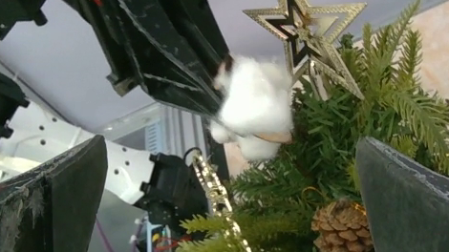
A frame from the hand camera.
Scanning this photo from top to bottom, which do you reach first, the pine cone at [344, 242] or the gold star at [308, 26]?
the gold star
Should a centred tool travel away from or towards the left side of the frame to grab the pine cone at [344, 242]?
away from
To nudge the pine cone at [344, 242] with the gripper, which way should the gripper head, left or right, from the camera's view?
right
